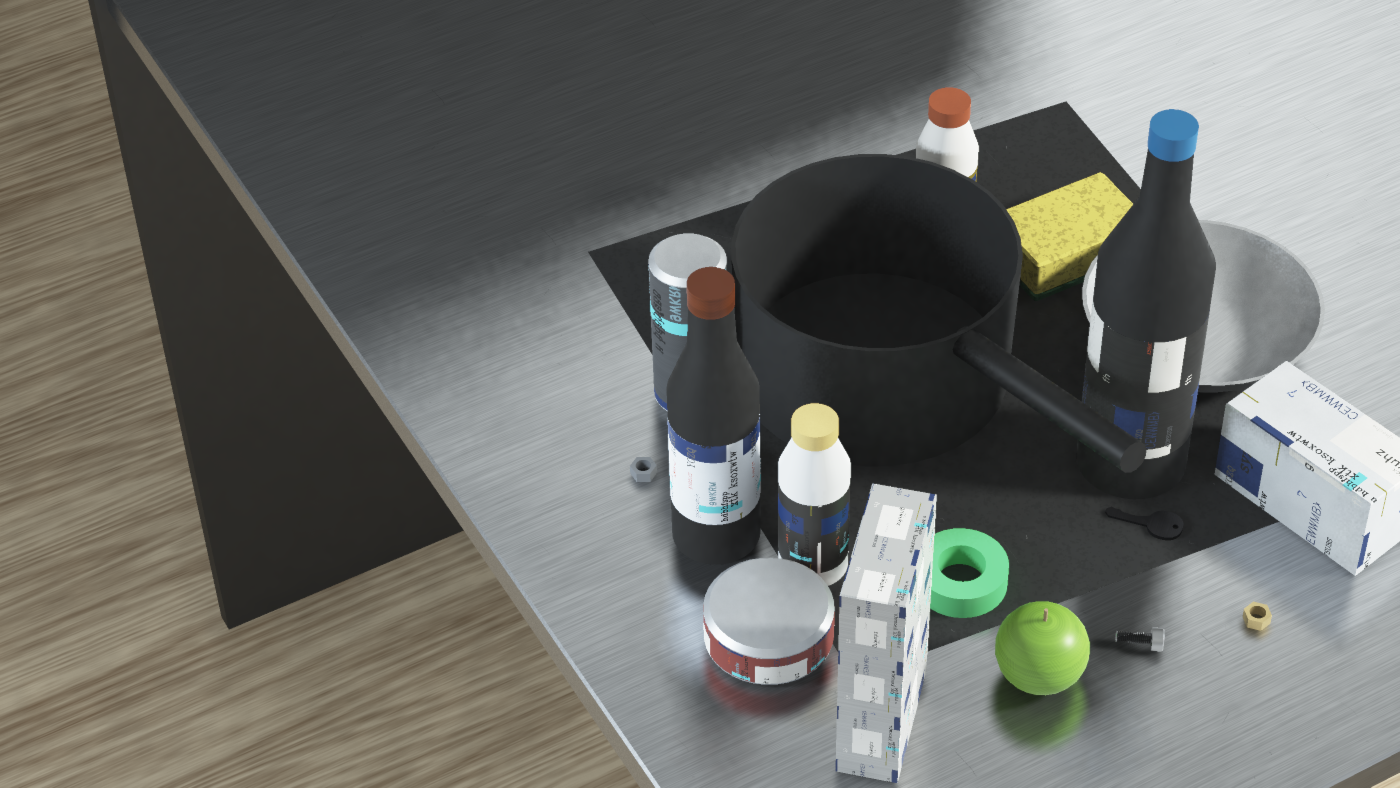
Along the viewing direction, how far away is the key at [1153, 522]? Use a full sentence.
The estimated depth of the key at [1153, 522] from the camera is 1.93 m.
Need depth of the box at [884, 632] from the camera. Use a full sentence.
The camera's distance to the box at [884, 632] comes out to 1.68 m.
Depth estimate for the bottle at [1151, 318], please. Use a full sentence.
In camera coordinates, the bottle at [1151, 318] has a depth of 1.82 m.
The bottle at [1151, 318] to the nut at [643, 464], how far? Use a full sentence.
From the bottle at [1151, 318] to the nut at [643, 464] it is 0.37 m.
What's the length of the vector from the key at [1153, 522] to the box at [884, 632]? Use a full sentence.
Between the key at [1153, 522] and the box at [884, 632], the distance is 0.32 m.
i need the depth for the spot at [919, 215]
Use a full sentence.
Measured from the camera, the spot at [919, 215] is 2.05 m away.
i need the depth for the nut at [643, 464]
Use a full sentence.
The distance from the camera to the nut at [643, 464] is 1.97 m.
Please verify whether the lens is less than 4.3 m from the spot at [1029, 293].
Yes
